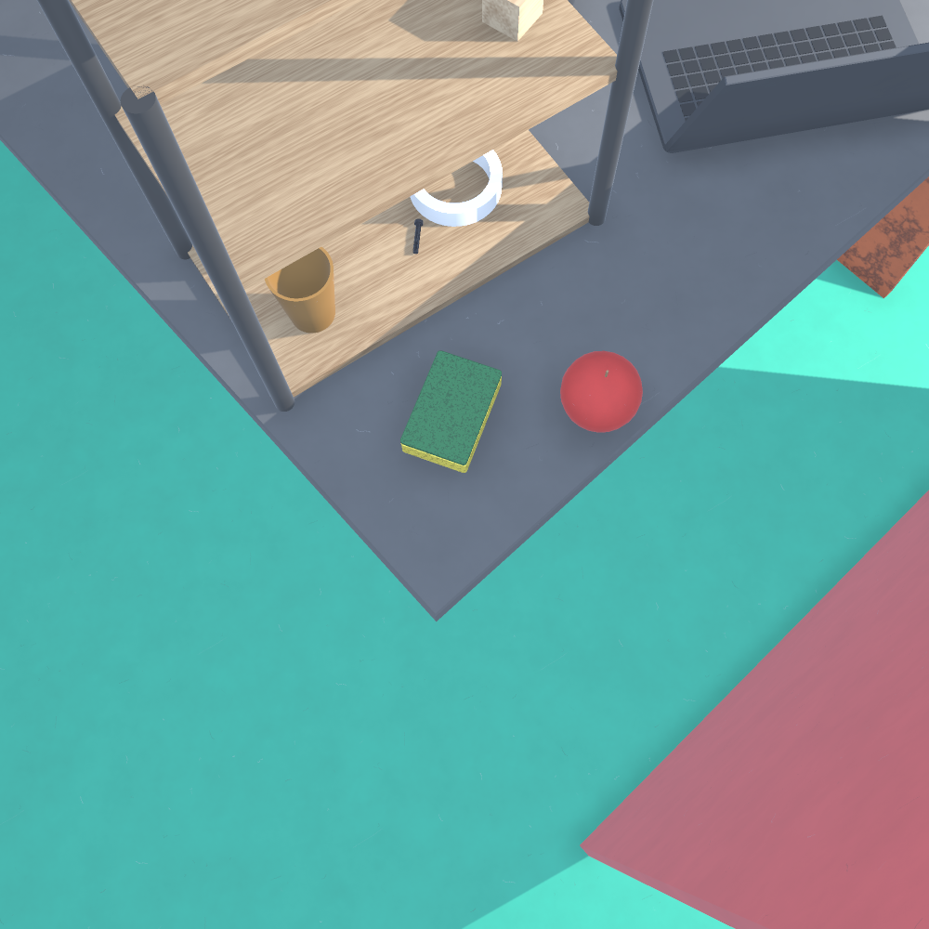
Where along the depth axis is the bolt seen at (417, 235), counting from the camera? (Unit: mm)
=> 1005
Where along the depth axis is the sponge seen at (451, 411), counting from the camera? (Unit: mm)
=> 925
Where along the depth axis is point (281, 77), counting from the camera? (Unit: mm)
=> 818
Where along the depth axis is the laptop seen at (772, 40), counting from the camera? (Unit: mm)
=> 1092
